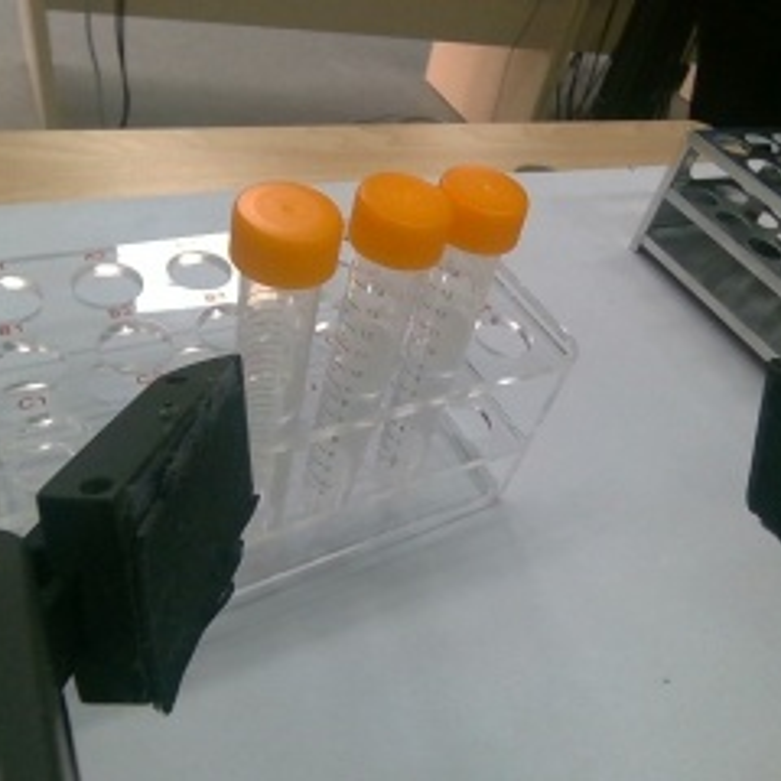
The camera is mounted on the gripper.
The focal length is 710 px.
Would a 0.032 m slot accommodate the smooth matt orange cap at (401, 216) widthwise?
a: Yes b: No
a: Yes

distance camera the smooth matt orange cap at (401, 216)
a: 0.032 m b: 0.015 m c: 0.142 m d: 0.067 m
c: 0.142 m

